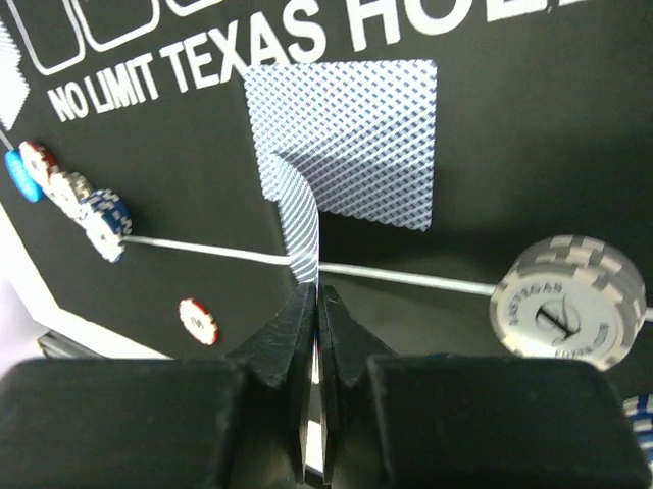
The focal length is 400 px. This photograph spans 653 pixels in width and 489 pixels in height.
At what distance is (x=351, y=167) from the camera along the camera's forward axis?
16.7 cm

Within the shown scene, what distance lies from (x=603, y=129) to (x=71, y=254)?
0.453m

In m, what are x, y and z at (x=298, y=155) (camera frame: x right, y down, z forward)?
(-0.012, -0.039, 0.180)

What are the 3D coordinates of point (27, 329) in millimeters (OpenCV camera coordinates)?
(-515, 150, 687)

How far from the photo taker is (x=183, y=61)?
19.4 cm

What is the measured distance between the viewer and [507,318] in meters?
0.132

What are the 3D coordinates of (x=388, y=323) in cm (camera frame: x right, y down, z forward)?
(3.1, 3.9, 19.4)

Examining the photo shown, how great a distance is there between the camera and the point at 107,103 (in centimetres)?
24.8

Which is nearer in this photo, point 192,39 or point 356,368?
point 356,368

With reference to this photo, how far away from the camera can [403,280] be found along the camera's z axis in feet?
0.581

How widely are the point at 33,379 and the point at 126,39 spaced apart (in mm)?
230

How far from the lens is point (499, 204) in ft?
0.453

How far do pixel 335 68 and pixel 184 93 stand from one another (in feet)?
0.306

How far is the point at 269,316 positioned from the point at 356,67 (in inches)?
6.25

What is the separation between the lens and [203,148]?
21.5 cm

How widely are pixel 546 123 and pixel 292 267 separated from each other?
0.127 meters

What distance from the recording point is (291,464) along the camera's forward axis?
0.074 m

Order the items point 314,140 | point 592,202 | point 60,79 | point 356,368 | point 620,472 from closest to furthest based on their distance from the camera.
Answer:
point 620,472
point 356,368
point 592,202
point 314,140
point 60,79

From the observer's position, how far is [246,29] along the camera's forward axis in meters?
0.165

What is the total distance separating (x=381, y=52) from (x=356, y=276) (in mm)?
98

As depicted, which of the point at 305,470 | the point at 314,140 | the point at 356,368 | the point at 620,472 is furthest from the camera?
the point at 305,470

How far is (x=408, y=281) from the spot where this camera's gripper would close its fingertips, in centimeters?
4.8

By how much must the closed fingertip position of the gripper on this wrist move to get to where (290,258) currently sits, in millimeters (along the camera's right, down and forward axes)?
(-15, -11, 65)

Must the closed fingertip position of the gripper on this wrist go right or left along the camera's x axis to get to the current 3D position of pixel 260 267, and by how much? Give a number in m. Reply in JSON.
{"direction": "left", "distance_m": 0.034}

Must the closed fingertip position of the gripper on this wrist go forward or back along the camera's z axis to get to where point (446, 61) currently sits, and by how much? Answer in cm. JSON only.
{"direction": "back", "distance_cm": 2.2}

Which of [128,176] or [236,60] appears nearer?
[236,60]

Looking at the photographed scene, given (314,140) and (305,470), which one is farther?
(305,470)
